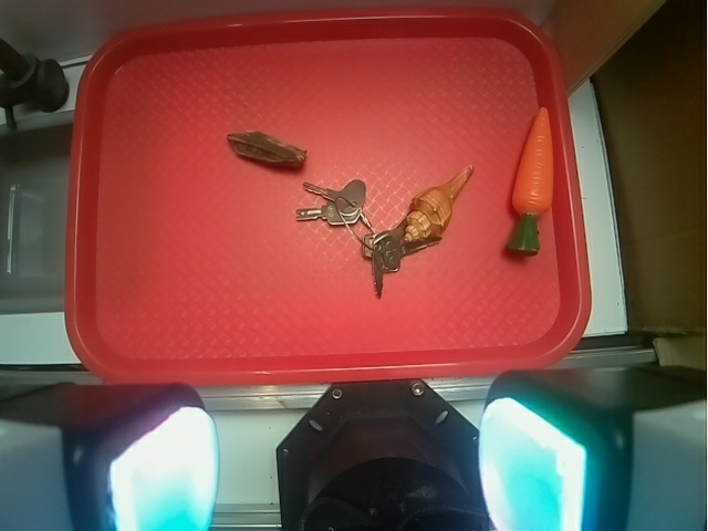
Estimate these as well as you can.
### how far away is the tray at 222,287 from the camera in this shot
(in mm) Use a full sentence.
The estimated depth of the tray at 222,287 from the camera is 299 mm.

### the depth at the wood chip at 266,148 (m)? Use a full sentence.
The distance between the lens and the wood chip at 266,148 is 0.293 m.

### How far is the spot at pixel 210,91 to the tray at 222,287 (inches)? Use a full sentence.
From the spot at pixel 210,91 to the tray at 222,287 it is 6.8 in.

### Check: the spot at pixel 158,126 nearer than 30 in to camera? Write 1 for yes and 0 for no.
1

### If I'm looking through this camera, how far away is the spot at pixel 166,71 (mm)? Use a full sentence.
From where the picture was taken, the spot at pixel 166,71 is about 318 mm away.

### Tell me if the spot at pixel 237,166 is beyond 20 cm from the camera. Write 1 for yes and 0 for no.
1

